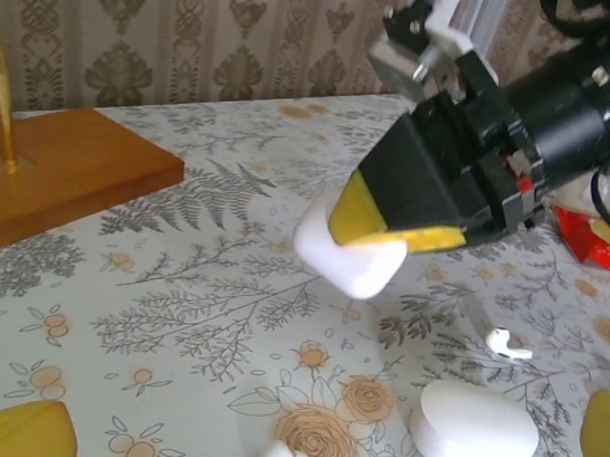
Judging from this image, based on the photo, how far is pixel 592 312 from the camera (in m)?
0.382

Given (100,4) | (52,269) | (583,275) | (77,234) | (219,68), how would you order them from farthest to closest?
(219,68), (100,4), (583,275), (77,234), (52,269)

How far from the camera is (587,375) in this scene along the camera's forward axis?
0.317m

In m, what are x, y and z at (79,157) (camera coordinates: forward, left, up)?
(0.375, 0.165, 0.052)

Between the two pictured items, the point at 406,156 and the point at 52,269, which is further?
the point at 52,269

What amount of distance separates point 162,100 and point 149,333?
1.151ft

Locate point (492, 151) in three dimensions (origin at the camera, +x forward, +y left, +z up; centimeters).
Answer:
(21.1, -7.9, 3.2)

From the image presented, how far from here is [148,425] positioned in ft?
0.742

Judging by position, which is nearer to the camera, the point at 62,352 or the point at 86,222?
the point at 62,352

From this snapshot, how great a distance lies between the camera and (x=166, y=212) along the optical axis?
0.371 metres

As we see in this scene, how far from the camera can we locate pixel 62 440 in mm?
89

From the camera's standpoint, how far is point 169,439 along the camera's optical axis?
0.222m

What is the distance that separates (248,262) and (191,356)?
92mm

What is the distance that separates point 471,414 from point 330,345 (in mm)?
88

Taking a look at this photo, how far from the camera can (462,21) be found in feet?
2.643

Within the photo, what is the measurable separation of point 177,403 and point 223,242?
0.449 feet

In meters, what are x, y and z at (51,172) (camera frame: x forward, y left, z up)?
(0.352, 0.175, 0.039)

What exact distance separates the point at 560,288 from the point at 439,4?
256mm

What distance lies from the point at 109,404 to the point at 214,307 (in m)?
0.084

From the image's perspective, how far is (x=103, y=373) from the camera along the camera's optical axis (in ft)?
0.799

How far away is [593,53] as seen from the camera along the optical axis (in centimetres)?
21.9

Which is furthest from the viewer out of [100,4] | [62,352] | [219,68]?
[219,68]

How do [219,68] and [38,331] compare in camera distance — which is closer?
[38,331]
